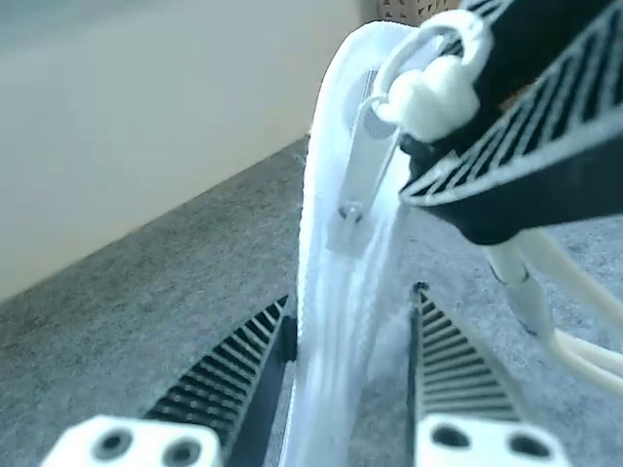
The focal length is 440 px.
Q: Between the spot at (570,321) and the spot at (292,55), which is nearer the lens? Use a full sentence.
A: Of the two, the spot at (292,55) and the spot at (570,321), the one nearest the camera is the spot at (570,321).
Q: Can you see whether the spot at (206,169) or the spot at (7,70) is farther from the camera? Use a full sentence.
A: Given the spot at (206,169) and the spot at (7,70), the farther one from the lens is the spot at (206,169).
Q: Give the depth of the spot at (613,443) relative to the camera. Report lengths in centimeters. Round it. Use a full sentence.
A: The spot at (613,443) lies at roughly 22 centimetres from the camera.
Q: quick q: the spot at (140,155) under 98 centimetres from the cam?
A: Yes
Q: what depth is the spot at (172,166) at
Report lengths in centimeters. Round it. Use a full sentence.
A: Along the camera's viewing axis, the spot at (172,166) is 46 centimetres out.
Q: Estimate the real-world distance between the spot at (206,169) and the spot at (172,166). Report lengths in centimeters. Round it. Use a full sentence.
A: distance from the spot at (206,169) to the spot at (172,166) is roughly 4 centimetres
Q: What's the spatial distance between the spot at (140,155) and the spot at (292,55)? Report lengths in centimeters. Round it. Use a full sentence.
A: The Euclidean distance from the spot at (140,155) to the spot at (292,55) measures 21 centimetres.
